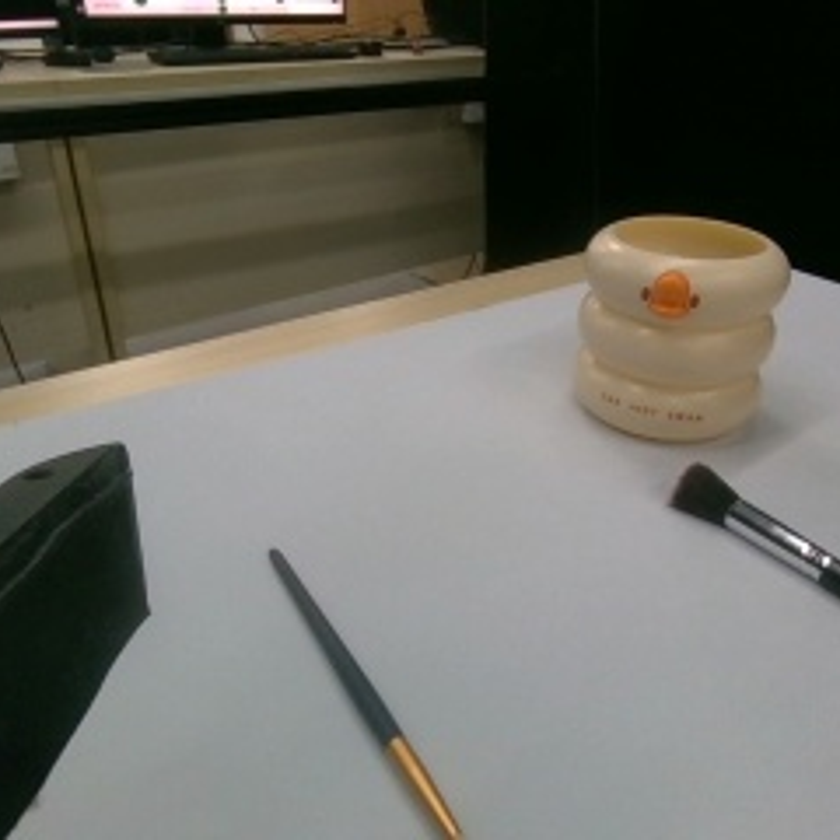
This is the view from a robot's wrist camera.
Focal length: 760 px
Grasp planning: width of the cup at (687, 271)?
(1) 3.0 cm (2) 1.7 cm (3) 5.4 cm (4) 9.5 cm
4
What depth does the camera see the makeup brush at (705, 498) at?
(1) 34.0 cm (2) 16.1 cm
1
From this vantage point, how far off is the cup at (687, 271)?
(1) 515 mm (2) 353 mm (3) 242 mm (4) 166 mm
2
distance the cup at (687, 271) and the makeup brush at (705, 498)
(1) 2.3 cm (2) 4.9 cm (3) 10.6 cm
3
